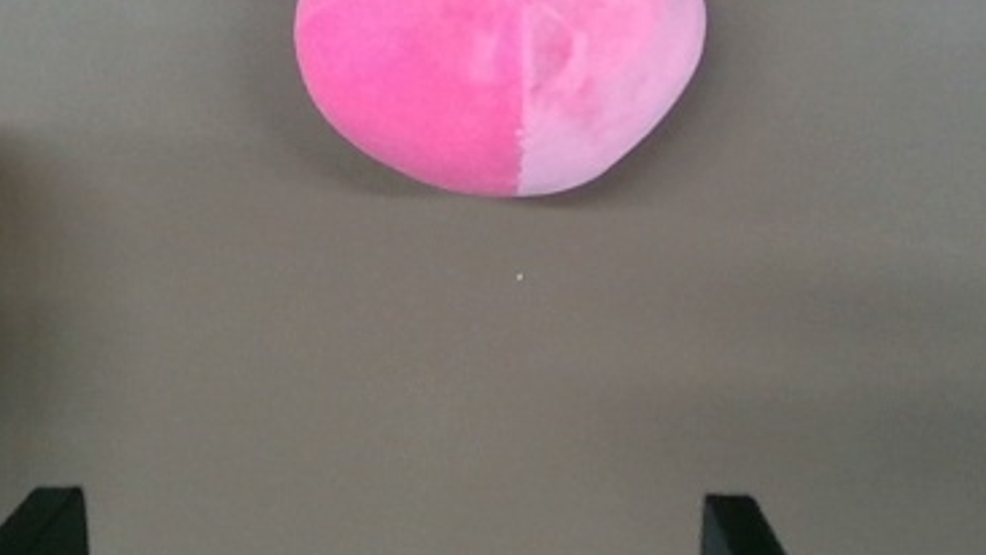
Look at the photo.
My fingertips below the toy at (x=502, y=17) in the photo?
yes
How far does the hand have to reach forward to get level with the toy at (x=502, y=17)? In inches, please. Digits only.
10.5
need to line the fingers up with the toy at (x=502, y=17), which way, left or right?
right
